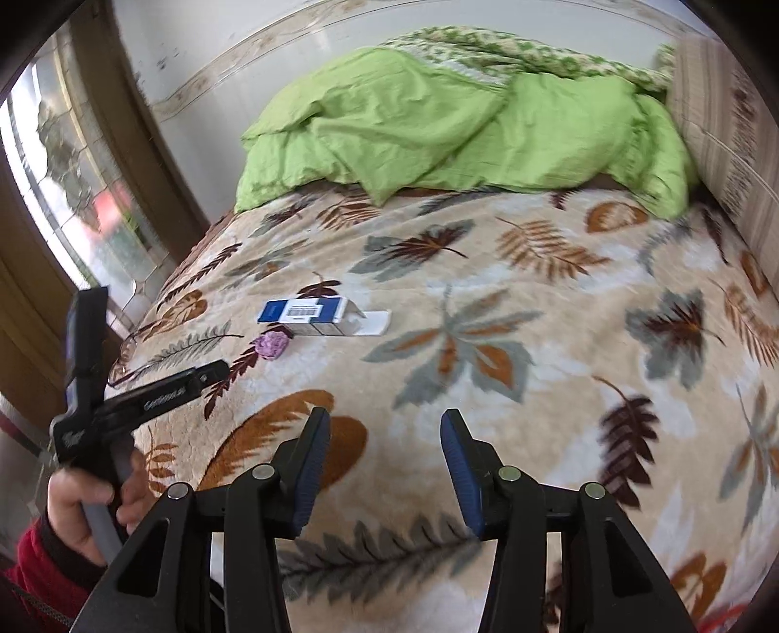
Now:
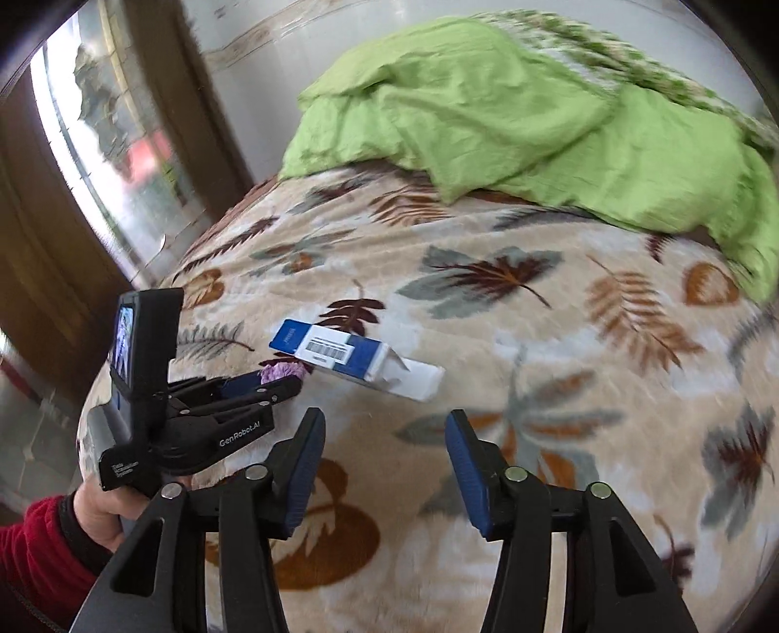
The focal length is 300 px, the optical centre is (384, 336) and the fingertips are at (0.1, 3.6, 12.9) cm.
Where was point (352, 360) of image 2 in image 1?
[322, 313]
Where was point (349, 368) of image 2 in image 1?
[321, 318]
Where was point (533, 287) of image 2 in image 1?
[452, 247]
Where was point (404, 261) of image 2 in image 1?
[350, 251]
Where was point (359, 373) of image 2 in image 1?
[329, 319]
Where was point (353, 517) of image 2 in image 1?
[344, 423]
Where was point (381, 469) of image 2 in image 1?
[357, 385]
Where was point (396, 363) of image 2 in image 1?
[356, 315]
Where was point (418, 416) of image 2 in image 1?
[378, 344]
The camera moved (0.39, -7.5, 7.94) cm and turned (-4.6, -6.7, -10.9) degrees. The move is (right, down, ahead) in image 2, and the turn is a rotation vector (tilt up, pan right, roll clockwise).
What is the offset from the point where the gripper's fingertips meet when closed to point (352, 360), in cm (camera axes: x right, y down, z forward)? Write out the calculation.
Same point in image 1: (322, 313)
Lens distortion: small
Corrected for the turn = (322, 313) rotated by (4.6, 6.7, 10.9) degrees = (365, 281)
Disparity in y = 281 - 360 = -79 px
Pixels from centre = 281 - 336 = -55 px
Depth = (focal length * move down - pixels from centre * move ahead) / disparity = (300 * (-7.5) - (-55) * 7.94) / (-79) = (-2250 - (-436.7)) / (-79) = -1813.3 / (-79) = 23.0 cm
Right of the camera = (x - centre x) * depth / focal length = (352 - 384) * 23.0 / 300 = -2.5 cm
Down from the camera = (y - centre y) * depth / focal length = (360 - 336) * 23.0 / 300 = 1.8 cm
Offset = (right, down, depth) - fingertips = (-2.5, 1.8, 23.0) - (0.1, 3.6, 12.9) = (-2.6, -1.8, 10.1) cm
Would the fingertips close on that exact spot? no
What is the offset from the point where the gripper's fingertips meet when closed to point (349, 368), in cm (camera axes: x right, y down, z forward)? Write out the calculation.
Same point in image 1: (321, 318)
Lens distortion: small
Corrected for the turn = (321, 318) rotated by (4.6, 6.7, 10.9) degrees = (363, 286)
Disparity in y = 286 - 368 = -82 px
Pixels from centre = 286 - 336 = -50 px
Depth = (focal length * move down - pixels from centre * move ahead) / disparity = (300 * (-7.5) - (-50) * 7.94) / (-82) = (-2250 - (-397)) / (-82) = -1853 / (-82) = 22.6 cm
Right of the camera = (x - centre x) * depth / focal length = (349 - 384) * 22.6 / 300 = -2.6 cm
Down from the camera = (y - centre y) * depth / focal length = (368 - 336) * 22.6 / 300 = 2.4 cm
Offset = (right, down, depth) - fingertips = (-2.6, 2.4, 22.6) - (0.1, 3.6, 12.9) = (-2.7, -1.2, 9.7) cm
Would the fingertips close on that exact spot? no
